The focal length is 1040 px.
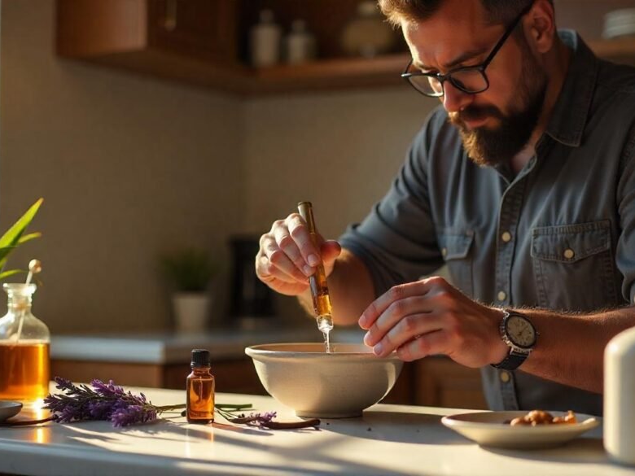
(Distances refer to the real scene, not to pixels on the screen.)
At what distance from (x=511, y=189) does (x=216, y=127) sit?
217 cm

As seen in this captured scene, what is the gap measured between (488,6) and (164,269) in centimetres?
214

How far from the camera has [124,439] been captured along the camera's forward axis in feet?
4.29

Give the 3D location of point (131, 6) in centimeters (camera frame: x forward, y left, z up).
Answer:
(324, 57, 71)

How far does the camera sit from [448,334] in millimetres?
1362

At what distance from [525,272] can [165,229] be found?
2019mm

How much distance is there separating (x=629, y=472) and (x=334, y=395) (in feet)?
1.64

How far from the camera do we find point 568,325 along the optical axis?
4.90 ft

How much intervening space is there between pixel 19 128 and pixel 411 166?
55.0 inches

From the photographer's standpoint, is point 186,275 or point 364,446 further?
point 186,275

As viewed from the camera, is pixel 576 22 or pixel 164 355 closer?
pixel 164 355

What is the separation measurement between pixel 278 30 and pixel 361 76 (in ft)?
1.30

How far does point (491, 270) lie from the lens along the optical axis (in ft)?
6.87

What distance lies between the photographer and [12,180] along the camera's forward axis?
3.12m

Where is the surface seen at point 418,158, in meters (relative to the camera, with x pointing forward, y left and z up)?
(2.30, -0.22, 0.18)

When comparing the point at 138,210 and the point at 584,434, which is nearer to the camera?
the point at 584,434

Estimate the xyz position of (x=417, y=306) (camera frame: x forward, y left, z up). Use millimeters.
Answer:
(1367, -131, -90)

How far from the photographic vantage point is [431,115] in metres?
2.30

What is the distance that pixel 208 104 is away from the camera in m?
3.98

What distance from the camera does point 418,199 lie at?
229cm

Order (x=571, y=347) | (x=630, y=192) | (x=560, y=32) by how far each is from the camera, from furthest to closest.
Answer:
(x=560, y=32) > (x=630, y=192) > (x=571, y=347)

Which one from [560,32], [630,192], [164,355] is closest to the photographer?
[630,192]

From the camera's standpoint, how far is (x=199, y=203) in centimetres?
395
